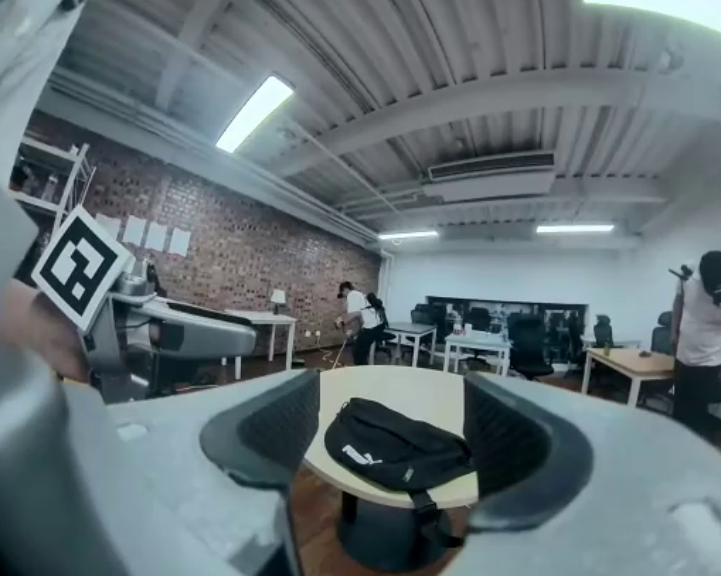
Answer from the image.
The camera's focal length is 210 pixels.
Need depth of the bag at pixel (x=395, y=447) from the camera. Answer: 0.45 m
how about the surface at (x=435, y=454), is it farther than 1 m from the camera Answer: nope
Camera-to-surface at (x=316, y=446) range? Answer: 0.52 m
